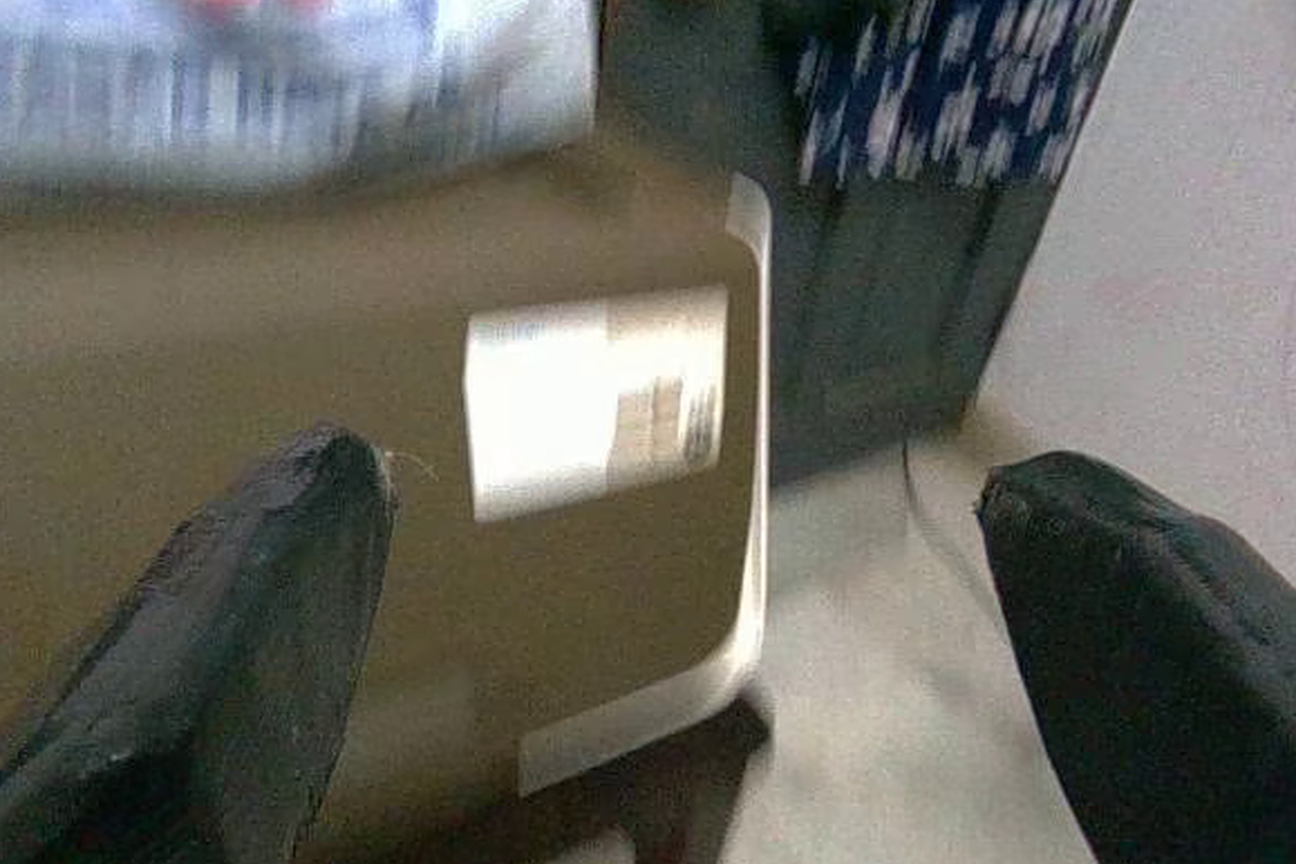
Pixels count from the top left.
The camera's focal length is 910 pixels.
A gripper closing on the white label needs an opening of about 0.07 metres.
